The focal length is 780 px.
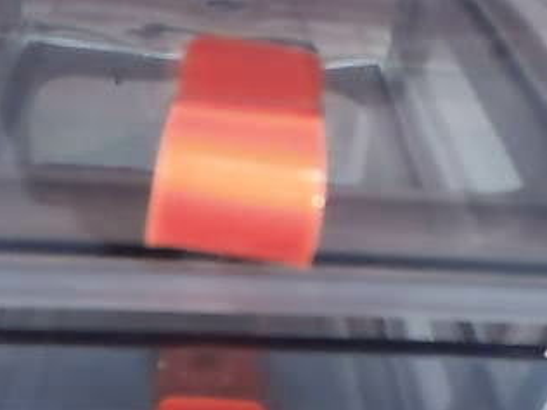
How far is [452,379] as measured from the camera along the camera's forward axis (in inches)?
4.46

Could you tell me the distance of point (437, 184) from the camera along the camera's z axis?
3.71 inches

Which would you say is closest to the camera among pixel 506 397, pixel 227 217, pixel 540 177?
pixel 227 217

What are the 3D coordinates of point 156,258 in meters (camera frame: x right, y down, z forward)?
(-0.014, 0.006, 0.094)

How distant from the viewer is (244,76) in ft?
0.267

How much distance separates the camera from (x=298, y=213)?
0.074 metres

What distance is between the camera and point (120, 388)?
0.355ft

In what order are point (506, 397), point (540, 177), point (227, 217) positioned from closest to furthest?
point (227, 217), point (540, 177), point (506, 397)

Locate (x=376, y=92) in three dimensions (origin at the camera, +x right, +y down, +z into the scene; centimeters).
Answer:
(1.2, -1.3, 8.8)

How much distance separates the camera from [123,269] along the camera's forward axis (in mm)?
94

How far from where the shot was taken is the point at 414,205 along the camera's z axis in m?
0.095

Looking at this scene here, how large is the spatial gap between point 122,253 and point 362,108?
33 mm

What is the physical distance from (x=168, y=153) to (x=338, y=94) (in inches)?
0.90

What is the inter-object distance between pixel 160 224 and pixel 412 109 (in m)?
0.033

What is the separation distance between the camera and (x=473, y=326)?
11.0cm

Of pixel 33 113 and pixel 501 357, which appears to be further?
pixel 501 357

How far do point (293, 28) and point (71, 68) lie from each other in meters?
0.024

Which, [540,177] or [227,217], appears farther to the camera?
[540,177]

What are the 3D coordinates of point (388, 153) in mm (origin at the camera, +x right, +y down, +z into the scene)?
(13, -6, 91)

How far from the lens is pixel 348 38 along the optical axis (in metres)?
0.084

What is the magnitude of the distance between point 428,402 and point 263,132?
5.8 cm
